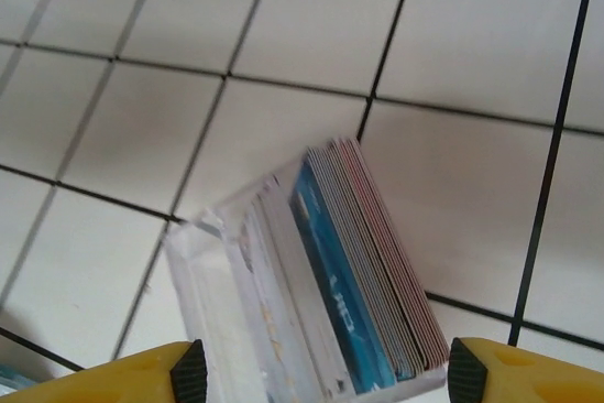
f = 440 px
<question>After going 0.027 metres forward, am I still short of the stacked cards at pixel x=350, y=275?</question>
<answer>yes</answer>
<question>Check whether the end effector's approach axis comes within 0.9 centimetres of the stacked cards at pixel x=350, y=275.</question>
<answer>no</answer>
